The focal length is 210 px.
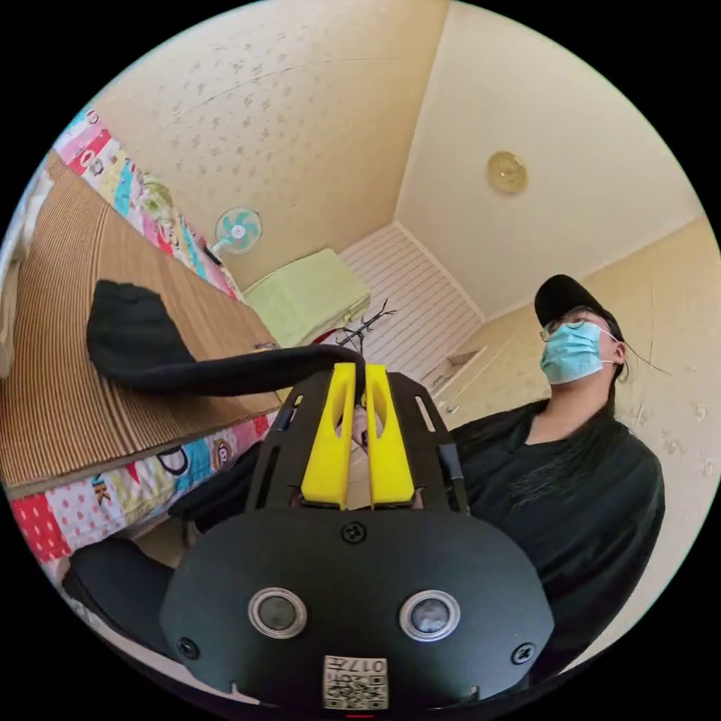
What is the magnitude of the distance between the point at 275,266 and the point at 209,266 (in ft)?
4.400

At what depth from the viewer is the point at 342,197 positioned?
196.8cm

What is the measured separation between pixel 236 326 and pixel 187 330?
48.0cm

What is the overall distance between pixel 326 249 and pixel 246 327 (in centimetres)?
196.3

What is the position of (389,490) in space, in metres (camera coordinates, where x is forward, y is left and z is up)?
(0.062, -0.008, -0.040)

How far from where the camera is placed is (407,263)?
3.102 metres

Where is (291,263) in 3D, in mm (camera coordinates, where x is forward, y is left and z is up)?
(2437, 936, 1345)

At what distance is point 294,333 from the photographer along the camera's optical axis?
2377mm

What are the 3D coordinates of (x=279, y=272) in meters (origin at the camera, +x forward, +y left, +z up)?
(2.391, 1.081, 1.208)

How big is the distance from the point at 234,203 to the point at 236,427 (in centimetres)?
183.3

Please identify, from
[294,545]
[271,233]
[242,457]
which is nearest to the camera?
[294,545]

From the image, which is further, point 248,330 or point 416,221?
point 416,221

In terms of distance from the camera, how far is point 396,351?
9.869 feet

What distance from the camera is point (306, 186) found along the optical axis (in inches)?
61.08

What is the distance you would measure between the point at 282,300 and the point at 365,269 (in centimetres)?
136.8

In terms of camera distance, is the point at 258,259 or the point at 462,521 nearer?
the point at 462,521

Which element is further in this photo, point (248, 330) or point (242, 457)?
point (248, 330)

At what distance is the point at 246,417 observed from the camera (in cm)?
58.6

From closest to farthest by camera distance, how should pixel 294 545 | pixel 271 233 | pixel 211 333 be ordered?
pixel 294 545
pixel 211 333
pixel 271 233

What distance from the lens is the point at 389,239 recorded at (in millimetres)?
3090

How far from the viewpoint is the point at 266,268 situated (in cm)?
223.8

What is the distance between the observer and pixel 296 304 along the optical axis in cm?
240.3

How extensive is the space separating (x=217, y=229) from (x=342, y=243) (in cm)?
194.2
